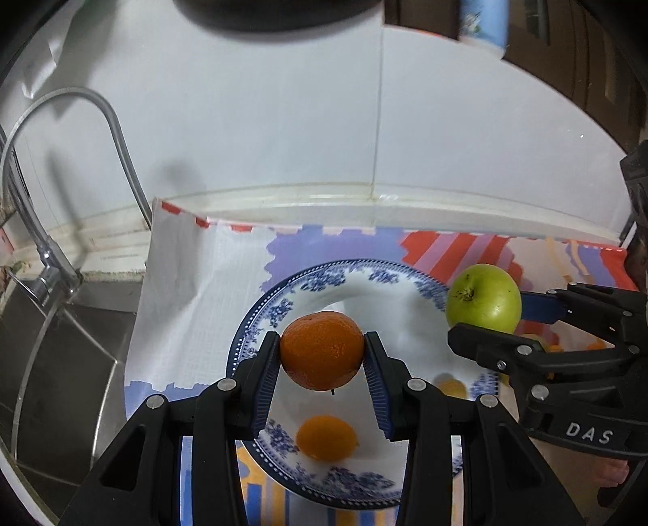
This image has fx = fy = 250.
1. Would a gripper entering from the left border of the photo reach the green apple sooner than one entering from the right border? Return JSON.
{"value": "no"}
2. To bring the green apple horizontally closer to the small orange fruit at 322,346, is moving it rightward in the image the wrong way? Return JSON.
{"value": "yes"}
